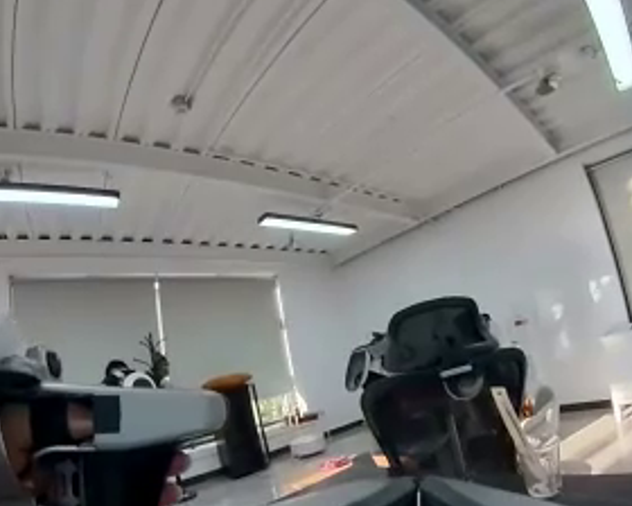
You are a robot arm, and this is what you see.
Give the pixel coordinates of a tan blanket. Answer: There isn't a tan blanket in this view.
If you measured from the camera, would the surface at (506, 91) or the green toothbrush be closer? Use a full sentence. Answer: I can't answer that: there isn't a green toothbrush in the photo.
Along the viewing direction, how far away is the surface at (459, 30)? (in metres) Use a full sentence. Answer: The distance from the camera to the surface at (459, 30) is 1.89 meters.
